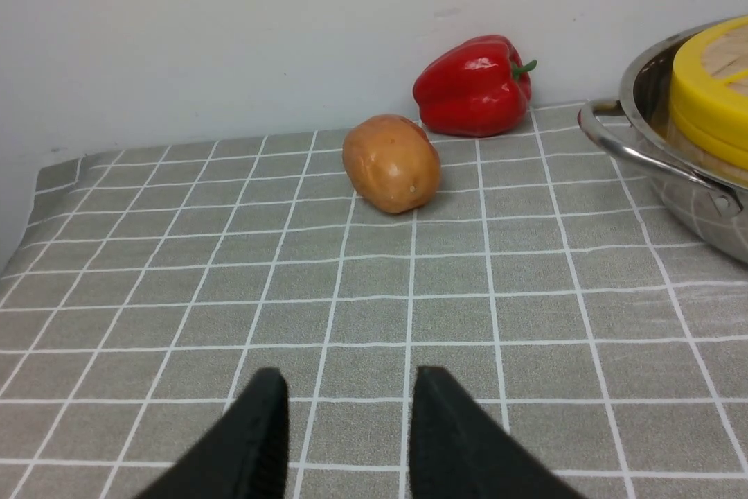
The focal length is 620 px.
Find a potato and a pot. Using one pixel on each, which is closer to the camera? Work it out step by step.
Potato: at (392, 163), depth ~ 41.0 cm
Pot: at (687, 187), depth ~ 32.8 cm
Comparison: 32.8 < 41.0
Closer: pot
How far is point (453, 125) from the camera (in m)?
0.51
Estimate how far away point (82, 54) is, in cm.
55.2
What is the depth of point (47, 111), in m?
0.59
